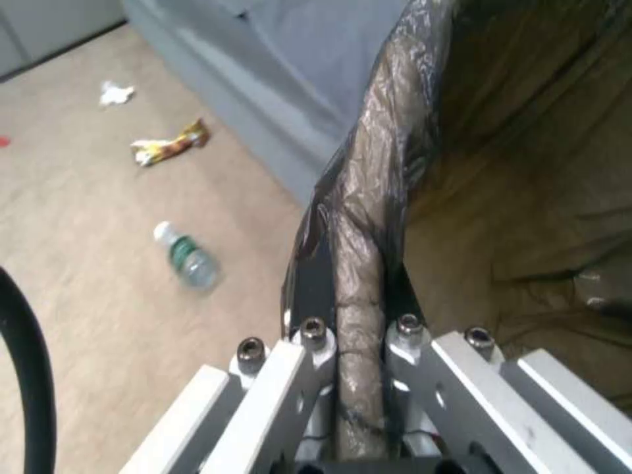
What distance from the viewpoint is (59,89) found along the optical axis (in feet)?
3.91

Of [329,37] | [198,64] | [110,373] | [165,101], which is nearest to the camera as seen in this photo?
[329,37]

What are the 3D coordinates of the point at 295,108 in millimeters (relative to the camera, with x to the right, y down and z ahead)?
(-28, -149, 478)

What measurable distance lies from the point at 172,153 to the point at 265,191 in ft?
1.04

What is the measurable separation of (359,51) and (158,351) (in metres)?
0.48

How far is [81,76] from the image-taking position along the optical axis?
4.046 feet

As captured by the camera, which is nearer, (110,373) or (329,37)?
(329,37)

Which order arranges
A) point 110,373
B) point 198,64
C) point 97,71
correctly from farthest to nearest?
point 97,71, point 198,64, point 110,373

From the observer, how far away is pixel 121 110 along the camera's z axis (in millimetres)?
1052

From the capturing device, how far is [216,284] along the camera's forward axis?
62.5 centimetres

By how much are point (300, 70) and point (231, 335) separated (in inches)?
13.56

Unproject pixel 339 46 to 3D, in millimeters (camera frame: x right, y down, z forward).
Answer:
(34, -198, 431)

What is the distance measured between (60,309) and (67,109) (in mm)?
731

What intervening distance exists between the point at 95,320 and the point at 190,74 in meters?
0.58

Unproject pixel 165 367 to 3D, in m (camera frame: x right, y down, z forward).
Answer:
(-0.250, 0.157, 0.544)

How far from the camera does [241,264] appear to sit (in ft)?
2.10

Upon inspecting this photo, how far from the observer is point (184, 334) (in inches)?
22.61

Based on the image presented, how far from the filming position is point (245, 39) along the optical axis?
1.732 feet

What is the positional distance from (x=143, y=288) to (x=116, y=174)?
0.36 meters

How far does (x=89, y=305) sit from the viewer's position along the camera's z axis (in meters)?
0.63

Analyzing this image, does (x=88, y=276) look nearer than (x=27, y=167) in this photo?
Yes

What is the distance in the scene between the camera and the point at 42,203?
84.1 cm
